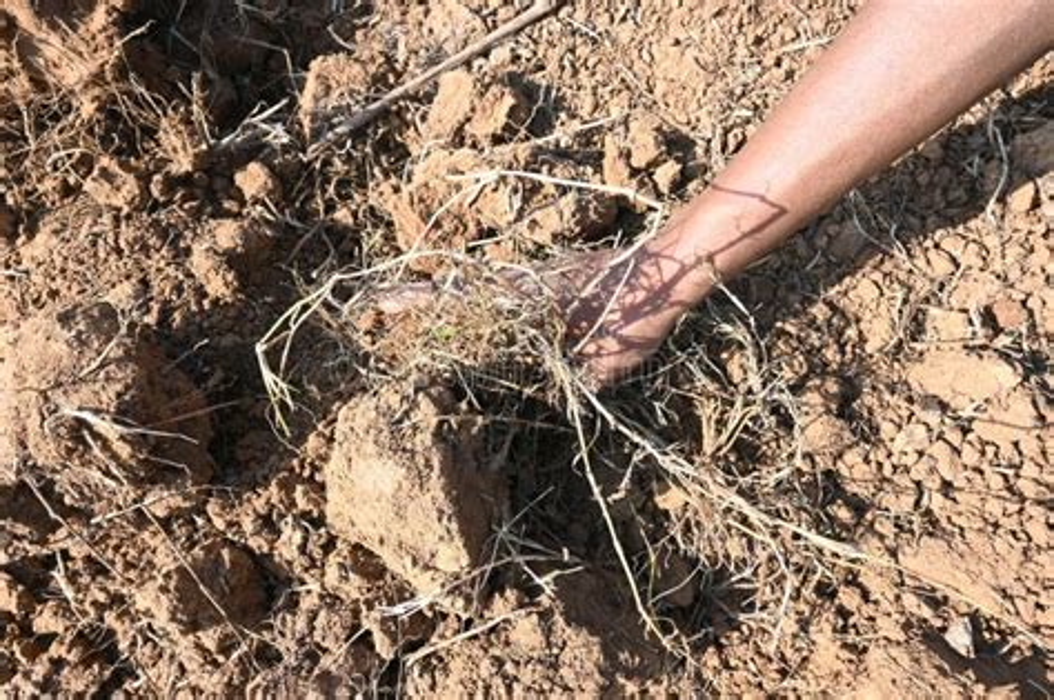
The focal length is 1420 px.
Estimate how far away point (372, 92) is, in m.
0.87
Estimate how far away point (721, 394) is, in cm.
79.3
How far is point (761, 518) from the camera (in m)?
0.75
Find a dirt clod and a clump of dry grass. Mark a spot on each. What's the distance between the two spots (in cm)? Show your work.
Dirt clod: pixel (412, 485), depth ≈ 71.8 cm
Clump of dry grass: pixel (543, 370), depth ≈ 77.7 cm
Offset across the image ≈ 8.9 cm
Depth offset = 77.7 − 71.8 = 5.9 cm
Total distance = √(offset across the image² + depth offset²) = √(8.9² + 5.9²) = 10.7 cm
